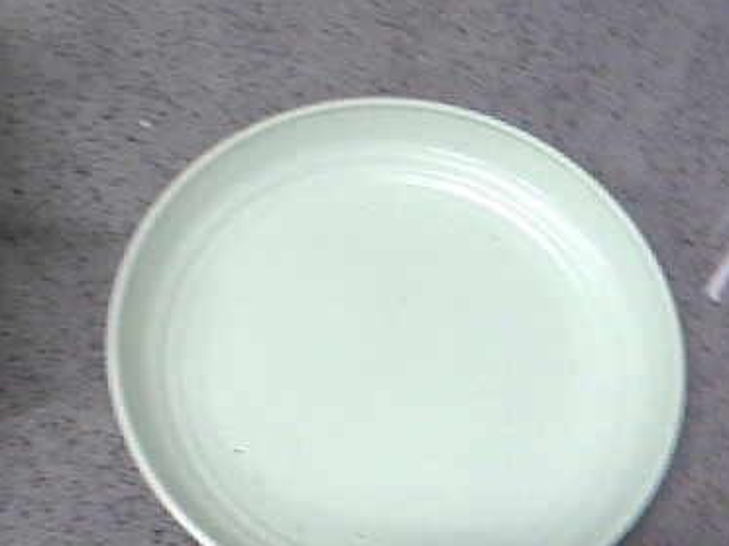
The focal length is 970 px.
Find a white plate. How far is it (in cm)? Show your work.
Pixel: (399, 364)
Edges: (109, 359), (682, 359)
Size in the image = 682 - 109 = 573 px
Physical size ≈ 19.6 cm
Distance from the camera = focal length * physical size / size in the image = 970 * 19.6 / 573 = 33.2 cm
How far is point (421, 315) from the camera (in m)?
0.361
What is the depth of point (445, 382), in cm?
35.2
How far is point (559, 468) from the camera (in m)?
0.339
